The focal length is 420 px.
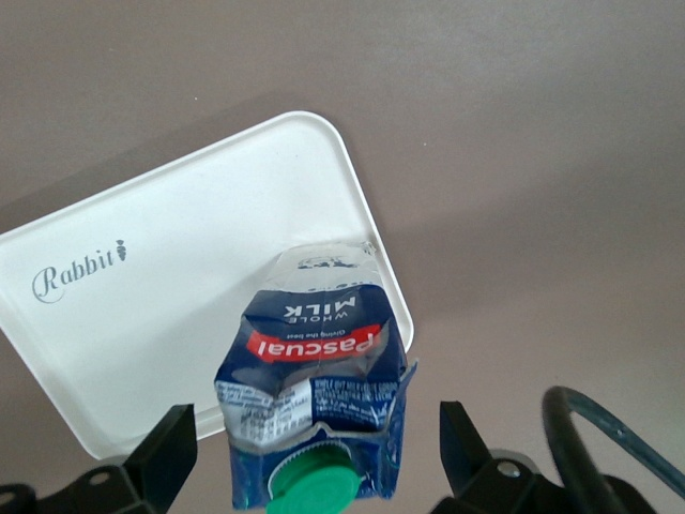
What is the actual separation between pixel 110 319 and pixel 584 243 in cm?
39.0

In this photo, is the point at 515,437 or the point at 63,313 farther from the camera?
the point at 515,437

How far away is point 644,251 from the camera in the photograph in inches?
13.58

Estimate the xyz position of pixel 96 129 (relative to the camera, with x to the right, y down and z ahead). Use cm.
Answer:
(-18.0, -9.4, 29.7)

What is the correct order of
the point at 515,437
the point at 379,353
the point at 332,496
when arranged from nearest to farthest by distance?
the point at 332,496, the point at 379,353, the point at 515,437

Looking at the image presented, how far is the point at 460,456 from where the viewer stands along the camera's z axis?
12.1 centimetres

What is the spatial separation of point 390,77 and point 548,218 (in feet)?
0.55

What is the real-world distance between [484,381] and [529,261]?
0.378 ft

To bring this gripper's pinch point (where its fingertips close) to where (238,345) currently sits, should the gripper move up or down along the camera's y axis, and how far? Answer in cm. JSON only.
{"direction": "up", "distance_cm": 2.4}

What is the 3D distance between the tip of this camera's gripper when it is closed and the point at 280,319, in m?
0.04

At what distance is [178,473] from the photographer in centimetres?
13.3

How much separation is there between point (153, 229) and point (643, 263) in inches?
15.78

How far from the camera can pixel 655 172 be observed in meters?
0.33

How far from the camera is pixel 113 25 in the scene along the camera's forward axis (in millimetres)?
281

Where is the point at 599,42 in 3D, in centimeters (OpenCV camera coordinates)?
(18.6, -15.8, 30.0)

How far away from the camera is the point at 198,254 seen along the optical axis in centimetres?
31.8

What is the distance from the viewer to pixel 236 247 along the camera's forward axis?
31.9 centimetres

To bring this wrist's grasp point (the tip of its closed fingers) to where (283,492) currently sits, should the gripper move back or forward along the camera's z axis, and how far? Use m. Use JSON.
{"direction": "back", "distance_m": 0.028}

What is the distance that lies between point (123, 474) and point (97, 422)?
0.991ft

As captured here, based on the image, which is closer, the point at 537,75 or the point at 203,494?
the point at 537,75

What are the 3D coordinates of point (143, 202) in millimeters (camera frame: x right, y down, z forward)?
(-150, -41, 306)

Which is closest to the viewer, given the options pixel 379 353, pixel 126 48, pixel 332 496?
pixel 332 496

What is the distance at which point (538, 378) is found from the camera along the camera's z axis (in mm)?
372

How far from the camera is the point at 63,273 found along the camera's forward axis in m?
0.32

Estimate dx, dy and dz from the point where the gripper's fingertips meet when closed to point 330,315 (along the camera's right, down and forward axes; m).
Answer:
(0.004, -0.035, 0.020)

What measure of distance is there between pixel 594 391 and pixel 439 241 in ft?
0.69

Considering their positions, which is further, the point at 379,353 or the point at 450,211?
the point at 450,211
